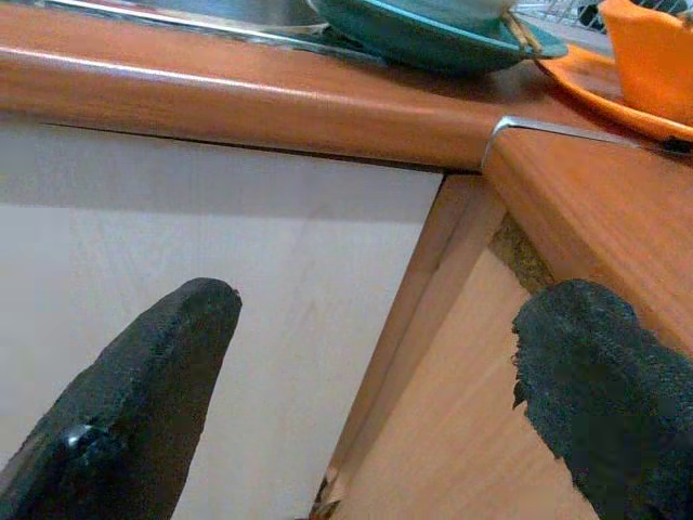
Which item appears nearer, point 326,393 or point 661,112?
point 661,112

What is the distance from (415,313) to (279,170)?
0.189 metres

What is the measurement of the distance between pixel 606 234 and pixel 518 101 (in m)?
0.142

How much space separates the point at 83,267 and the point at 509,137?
0.287 metres

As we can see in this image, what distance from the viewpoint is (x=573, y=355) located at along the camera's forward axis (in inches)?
3.13

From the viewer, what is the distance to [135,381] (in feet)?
0.202

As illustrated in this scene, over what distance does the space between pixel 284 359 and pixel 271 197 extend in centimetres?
18.1

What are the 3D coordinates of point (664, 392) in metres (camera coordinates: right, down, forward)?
(0.046, 0.020, 0.062)

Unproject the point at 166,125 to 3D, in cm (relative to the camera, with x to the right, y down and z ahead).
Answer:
(-8.8, -6.4, 21.4)

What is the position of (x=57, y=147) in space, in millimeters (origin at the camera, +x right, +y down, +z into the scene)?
(-154, -58, 233)

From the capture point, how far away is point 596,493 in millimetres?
74

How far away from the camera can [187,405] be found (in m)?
0.077

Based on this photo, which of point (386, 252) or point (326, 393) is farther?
point (326, 393)

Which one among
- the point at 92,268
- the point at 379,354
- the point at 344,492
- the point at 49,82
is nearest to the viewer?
the point at 49,82

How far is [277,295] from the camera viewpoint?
339mm

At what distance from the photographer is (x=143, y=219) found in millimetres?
274

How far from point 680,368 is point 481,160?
0.212 m

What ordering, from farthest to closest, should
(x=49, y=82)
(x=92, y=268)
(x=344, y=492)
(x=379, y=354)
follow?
(x=344, y=492), (x=379, y=354), (x=92, y=268), (x=49, y=82)

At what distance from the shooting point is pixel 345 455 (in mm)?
568

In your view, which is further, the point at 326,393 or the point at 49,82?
the point at 326,393

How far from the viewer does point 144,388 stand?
62mm

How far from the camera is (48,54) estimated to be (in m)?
0.194

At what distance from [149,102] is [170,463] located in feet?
0.607
